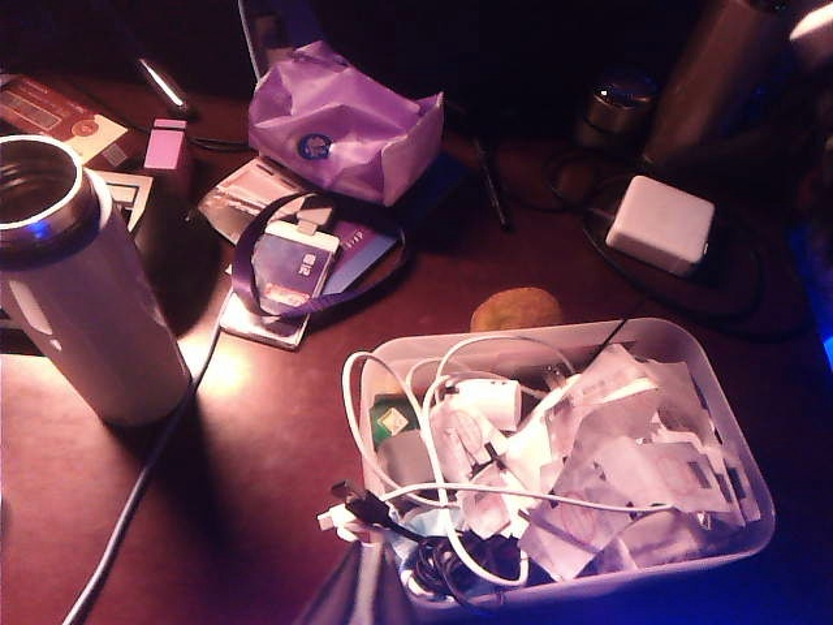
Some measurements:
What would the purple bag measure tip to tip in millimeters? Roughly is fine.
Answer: 148
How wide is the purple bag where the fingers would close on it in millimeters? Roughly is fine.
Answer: 94
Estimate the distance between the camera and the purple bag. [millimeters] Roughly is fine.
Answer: 465
